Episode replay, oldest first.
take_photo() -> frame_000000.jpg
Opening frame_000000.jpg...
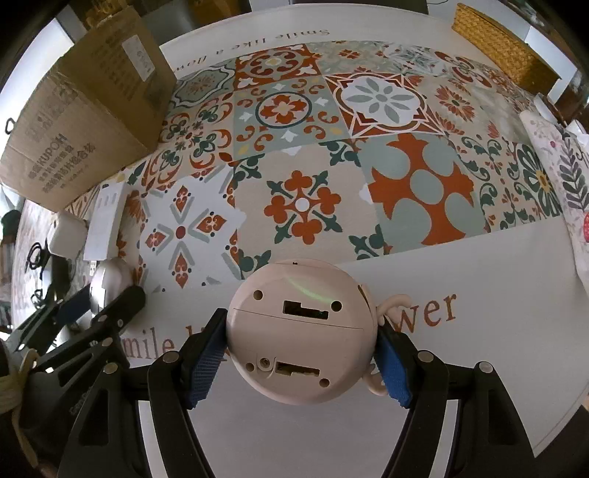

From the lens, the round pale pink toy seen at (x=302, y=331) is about 8.8 centimeters away.
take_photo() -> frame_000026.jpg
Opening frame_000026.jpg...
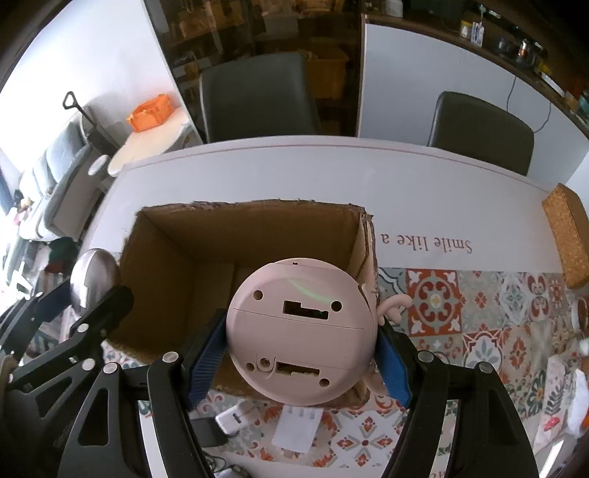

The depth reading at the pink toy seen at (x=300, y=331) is 9.0 centimeters.
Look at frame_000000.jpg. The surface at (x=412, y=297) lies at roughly 12.6 centimeters from the camera.
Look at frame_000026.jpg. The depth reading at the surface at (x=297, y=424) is 21.8 centimeters.
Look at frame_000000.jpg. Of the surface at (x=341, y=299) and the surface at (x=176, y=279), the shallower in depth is the surface at (x=341, y=299).
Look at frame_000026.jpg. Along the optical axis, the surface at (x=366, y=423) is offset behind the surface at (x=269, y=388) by 13.5 centimeters.
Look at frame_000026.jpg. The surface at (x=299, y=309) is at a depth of 9.5 centimeters.
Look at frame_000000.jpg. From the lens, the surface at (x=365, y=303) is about 9.1 centimeters away.
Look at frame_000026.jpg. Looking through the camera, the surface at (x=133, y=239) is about 19.5 centimeters away.
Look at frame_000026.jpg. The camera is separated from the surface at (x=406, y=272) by 30.5 centimeters.
